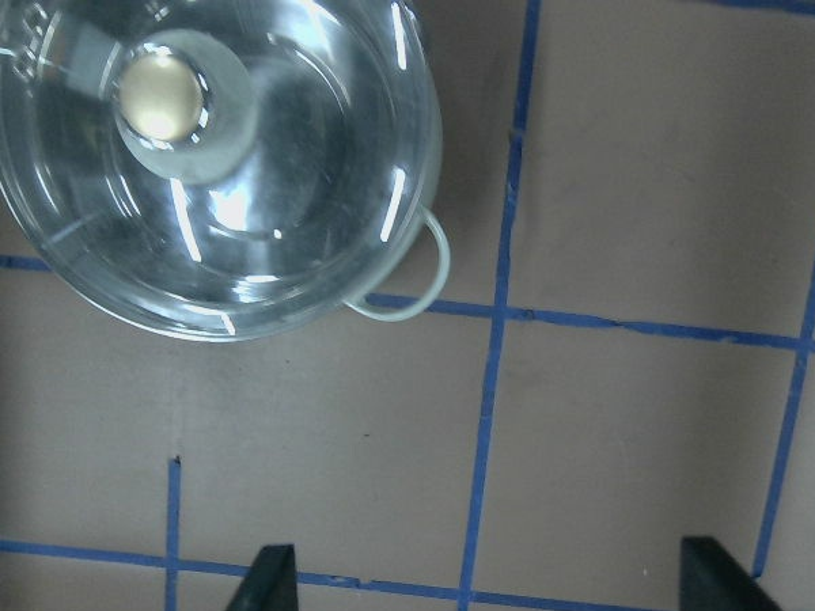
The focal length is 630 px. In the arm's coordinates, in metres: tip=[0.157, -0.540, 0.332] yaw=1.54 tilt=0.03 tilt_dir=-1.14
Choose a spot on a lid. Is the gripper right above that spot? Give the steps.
Lid: pixel (219, 163)
Going straight down, the gripper lands at: (466, 355)
Error right in the image ~ -0.120 m
Error up in the image ~ 0.122 m
Image right, in the arm's axes = (cos(yaw), sin(yaw)) = (cos(1.54), sin(1.54)) = (0.031, 1.000)
Image up, in the arm's axes = (-sin(yaw), cos(yaw)) = (-1.000, 0.031)
Move = error right * image right + error up * image up = -0.120 * (0.031, 1.000) + 0.122 * (-1.000, 0.031) = (-0.126, -0.116) m
New position = tip + move = (0.157, -0.540) + (-0.126, -0.116) = (0.031, -0.656) m
Distance to move = sqrt((-0.126)**2 + (-0.116)**2) = 0.171 m
Lined up (within 0.02 m)? 0.171 >= 0.02, so no
